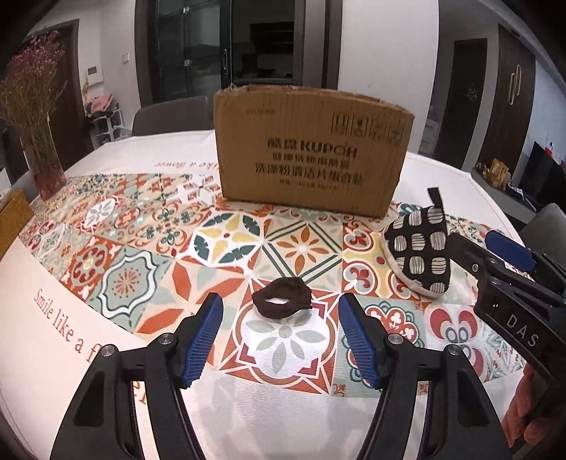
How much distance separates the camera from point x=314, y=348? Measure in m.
0.162

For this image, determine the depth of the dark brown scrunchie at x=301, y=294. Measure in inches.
7.3

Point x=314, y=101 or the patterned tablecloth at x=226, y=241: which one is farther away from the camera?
patterned tablecloth at x=226, y=241

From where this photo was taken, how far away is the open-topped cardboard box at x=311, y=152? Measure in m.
0.235

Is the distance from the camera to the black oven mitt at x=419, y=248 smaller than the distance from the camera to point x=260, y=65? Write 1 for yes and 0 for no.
1

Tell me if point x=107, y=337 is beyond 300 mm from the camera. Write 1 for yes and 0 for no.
0

